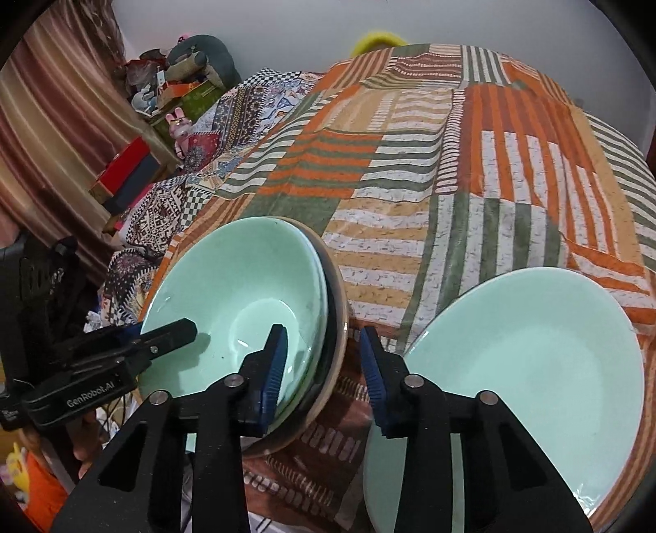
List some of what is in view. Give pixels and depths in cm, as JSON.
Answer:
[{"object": "mint-green plate", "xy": [530, 369], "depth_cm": 9.7}]

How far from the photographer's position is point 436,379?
0.351ft

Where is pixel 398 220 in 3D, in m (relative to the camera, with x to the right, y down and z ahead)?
(0.052, -0.034, 0.179)

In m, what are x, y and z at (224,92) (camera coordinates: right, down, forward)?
(-0.621, -1.067, 1.182)

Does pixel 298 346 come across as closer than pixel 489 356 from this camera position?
No

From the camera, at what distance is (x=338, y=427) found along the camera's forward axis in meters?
0.123

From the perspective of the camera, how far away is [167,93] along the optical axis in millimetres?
919

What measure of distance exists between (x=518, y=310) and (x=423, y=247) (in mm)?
73

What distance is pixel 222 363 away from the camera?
0.158m

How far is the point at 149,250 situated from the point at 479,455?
28.25 inches

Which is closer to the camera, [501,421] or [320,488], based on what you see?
[501,421]

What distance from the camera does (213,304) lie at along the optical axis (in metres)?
0.173

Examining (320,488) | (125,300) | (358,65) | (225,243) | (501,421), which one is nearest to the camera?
(501,421)

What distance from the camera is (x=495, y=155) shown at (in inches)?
6.40

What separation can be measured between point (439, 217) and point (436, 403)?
128 mm

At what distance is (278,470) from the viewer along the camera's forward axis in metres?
0.116

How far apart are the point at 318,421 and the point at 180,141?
1.013 metres

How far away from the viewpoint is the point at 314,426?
12.7cm
